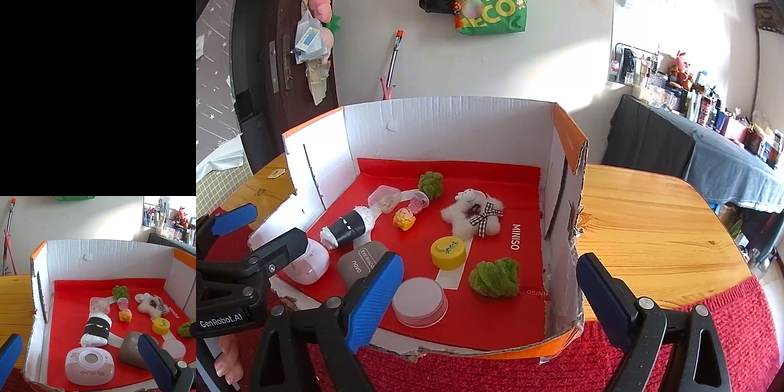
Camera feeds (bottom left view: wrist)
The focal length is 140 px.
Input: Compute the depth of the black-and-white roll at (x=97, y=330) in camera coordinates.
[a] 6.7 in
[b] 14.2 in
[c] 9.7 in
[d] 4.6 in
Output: a
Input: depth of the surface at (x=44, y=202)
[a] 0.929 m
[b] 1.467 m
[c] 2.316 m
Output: a
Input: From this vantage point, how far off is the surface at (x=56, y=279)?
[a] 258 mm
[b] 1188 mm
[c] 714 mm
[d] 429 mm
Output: a
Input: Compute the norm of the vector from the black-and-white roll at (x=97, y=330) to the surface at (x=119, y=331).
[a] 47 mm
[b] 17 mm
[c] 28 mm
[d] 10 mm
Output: a
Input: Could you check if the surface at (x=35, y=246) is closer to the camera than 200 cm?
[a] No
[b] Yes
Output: b
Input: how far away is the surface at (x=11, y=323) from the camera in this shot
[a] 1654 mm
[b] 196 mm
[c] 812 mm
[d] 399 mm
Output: b
